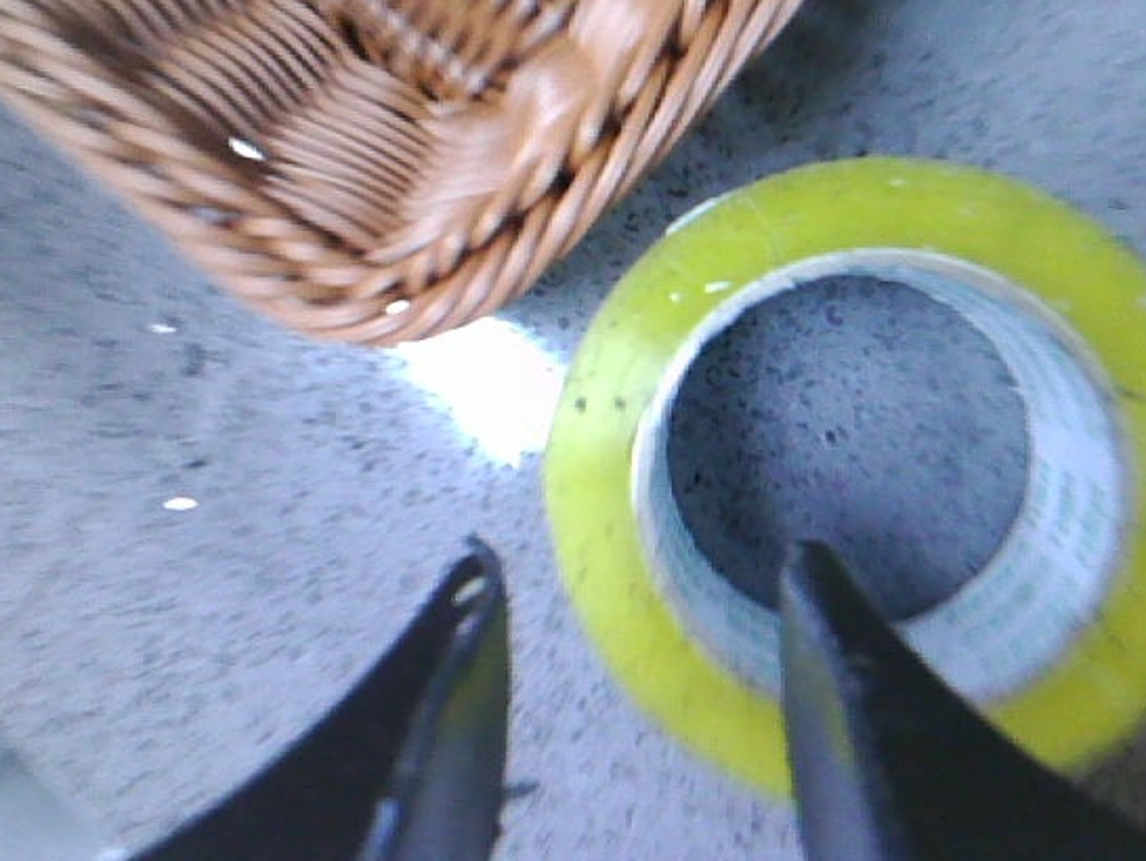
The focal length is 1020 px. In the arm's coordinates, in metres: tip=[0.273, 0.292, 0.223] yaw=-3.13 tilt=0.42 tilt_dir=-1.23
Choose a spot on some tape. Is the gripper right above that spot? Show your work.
Tape: at (1071, 637)
Where the gripper would land: (694, 516)
Error right in the picture ≈ 0.064 m
Error up in the picture ≈ -0.018 m
Picture right, in the arm's axes = (cos(yaw), sin(yaw)) = (cos(-3.13), sin(-3.13)) = (-1.000, -0.012)
Picture up, in the arm's axes = (-sin(yaw), cos(yaw)) = (0.012, -1.000)
Move = error right × picture right + error up × picture up = 0.064 × (-1.000, -0.012) + (-0.018) × (0.012, -1.000) = (-0.064, 0.017) m
New position = tip + move = (0.273, 0.292) + (-0.064, 0.017) = (0.209, 0.309) m
Length of the move = √((-0.064)² + 0.017²) = 0.066 m
Lined up (within 0.02 m)? 0.066 ≥ 0.02, so no
